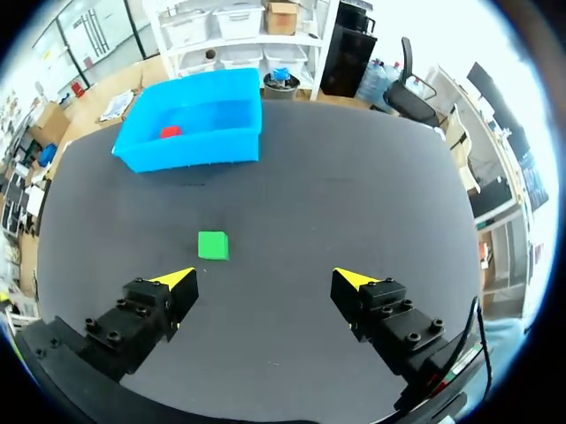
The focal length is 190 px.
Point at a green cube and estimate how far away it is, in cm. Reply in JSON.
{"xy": [212, 245], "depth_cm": 19.5}
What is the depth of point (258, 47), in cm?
104.9
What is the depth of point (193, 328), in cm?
18.2
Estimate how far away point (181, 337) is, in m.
0.17
